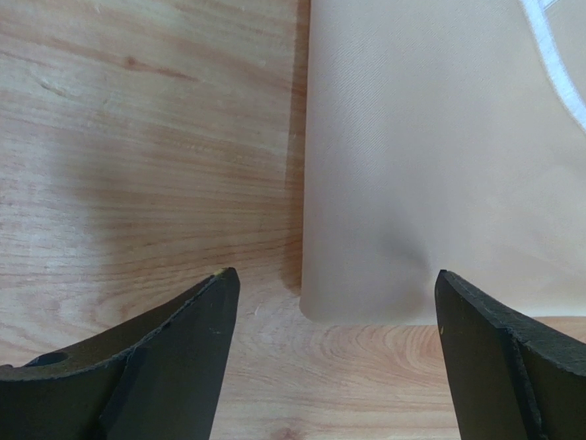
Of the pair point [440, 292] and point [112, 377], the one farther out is point [440, 292].
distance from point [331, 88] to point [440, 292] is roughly 80 mm
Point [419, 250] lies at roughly 174 mm from the camera.
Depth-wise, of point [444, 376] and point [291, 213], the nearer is point [291, 213].
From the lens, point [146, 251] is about 152 mm away.
